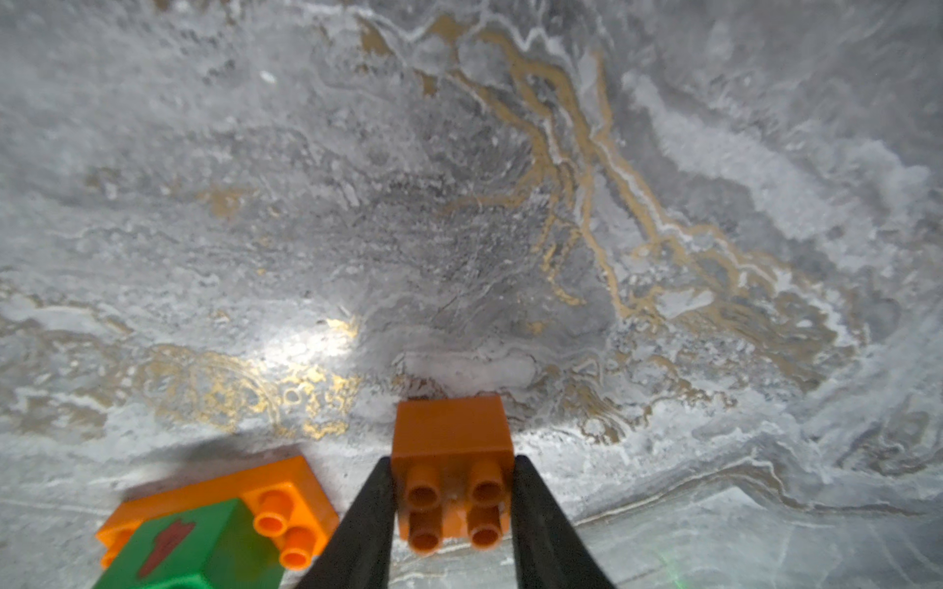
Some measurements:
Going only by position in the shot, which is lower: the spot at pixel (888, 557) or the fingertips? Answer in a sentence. The spot at pixel (888, 557) is lower in the shot.
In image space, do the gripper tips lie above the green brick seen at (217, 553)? Yes.
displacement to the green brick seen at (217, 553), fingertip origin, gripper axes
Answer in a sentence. 63 mm to the left, 8 mm down and 15 mm back to get there.
